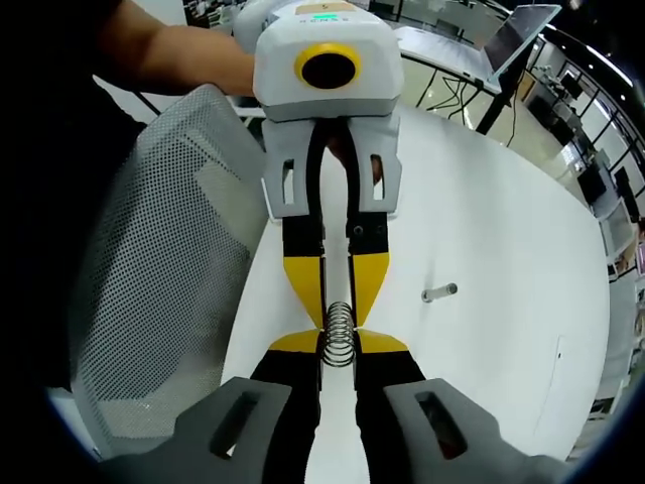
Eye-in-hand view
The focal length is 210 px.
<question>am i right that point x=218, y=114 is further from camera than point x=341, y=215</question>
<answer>No.</answer>
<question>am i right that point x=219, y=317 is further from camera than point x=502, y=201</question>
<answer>No.</answer>
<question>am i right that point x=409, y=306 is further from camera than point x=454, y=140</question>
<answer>No.</answer>
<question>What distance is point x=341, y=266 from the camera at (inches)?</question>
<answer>9.6 inches.</answer>
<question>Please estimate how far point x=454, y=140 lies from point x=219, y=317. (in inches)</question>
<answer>20.2 inches.</answer>
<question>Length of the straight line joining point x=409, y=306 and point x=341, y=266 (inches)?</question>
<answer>3.7 inches.</answer>
